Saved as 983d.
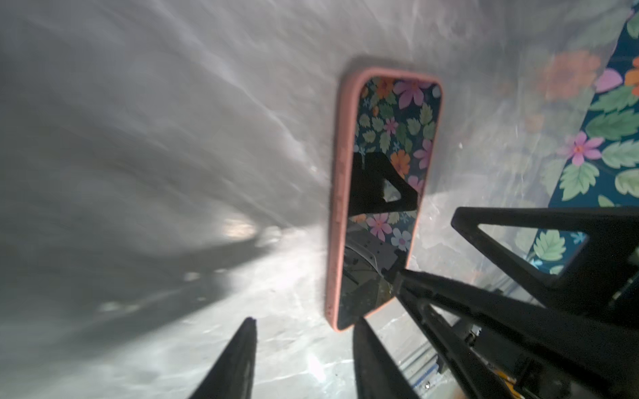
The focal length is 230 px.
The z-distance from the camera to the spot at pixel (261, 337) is 12.5 cm.
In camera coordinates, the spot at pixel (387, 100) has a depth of 12.1 cm.
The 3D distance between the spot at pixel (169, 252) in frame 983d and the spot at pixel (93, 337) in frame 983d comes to 3.7 cm.
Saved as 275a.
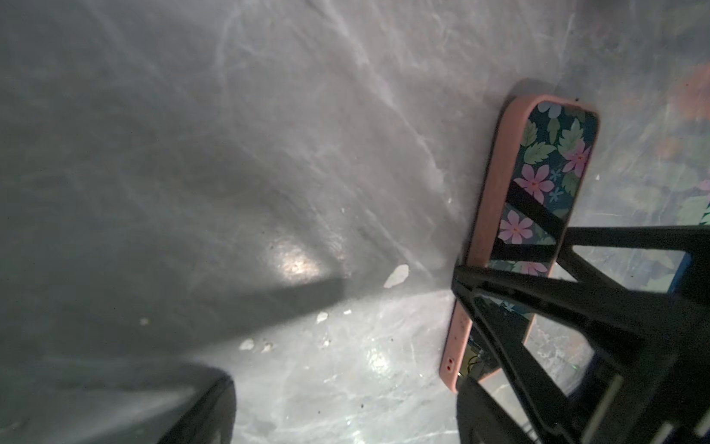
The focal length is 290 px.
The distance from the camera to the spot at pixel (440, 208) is 12.4 cm.
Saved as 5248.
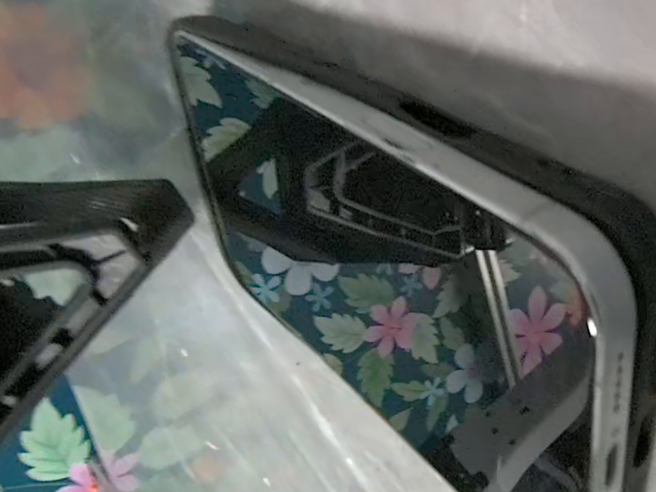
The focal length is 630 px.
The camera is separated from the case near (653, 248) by 8.1 cm.
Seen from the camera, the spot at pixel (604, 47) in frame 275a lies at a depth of 15.8 cm.
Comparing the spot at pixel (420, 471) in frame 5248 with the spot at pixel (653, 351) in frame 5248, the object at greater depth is the spot at pixel (420, 471) in frame 5248.
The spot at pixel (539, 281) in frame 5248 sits 9.8 cm from the camera.
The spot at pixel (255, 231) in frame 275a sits 8.3 cm from the camera.
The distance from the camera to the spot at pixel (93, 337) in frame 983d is 7.6 cm.
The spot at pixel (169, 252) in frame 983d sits 8.3 cm from the camera.
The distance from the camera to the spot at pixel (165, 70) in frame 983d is 6.8 cm.
